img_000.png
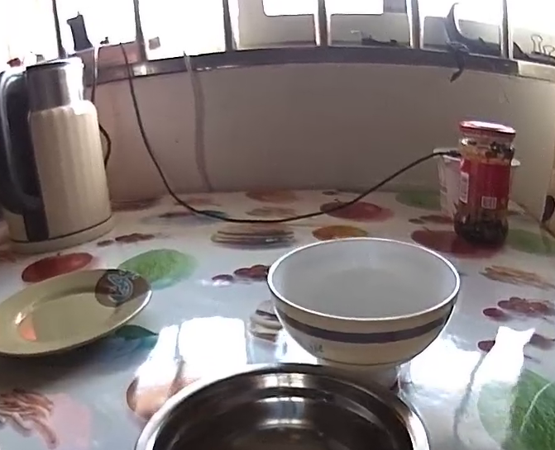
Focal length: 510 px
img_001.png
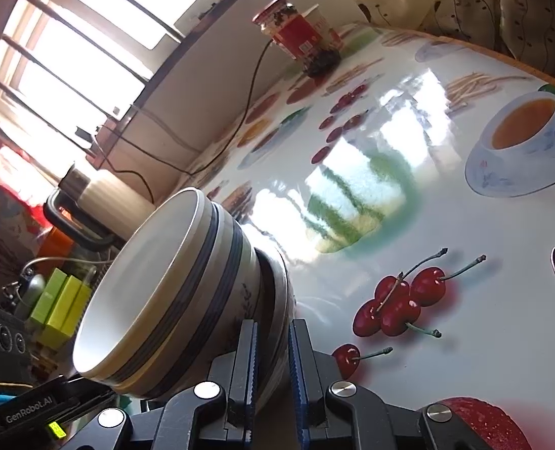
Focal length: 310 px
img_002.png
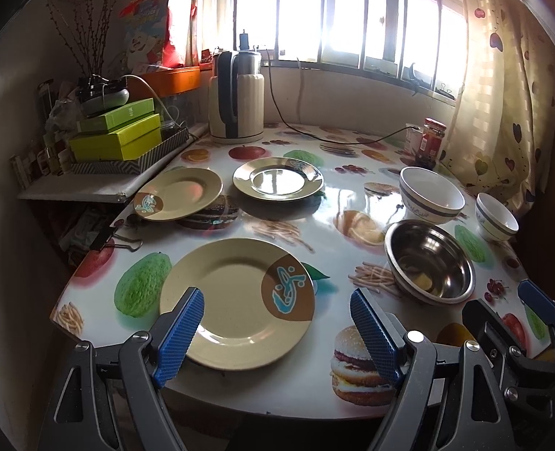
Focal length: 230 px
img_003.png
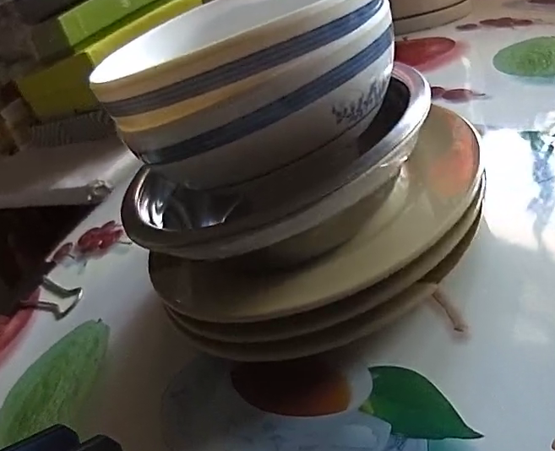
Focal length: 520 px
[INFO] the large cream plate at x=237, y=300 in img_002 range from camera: 20.4 cm
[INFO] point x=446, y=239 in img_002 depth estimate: 23.1 cm
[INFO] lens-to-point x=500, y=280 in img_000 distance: 45.4 cm
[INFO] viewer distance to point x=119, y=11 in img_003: 51.1 cm
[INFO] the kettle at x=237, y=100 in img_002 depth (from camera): 45.7 cm
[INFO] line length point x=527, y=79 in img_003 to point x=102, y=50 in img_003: 38.7 cm
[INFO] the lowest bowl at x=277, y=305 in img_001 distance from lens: 13.1 cm
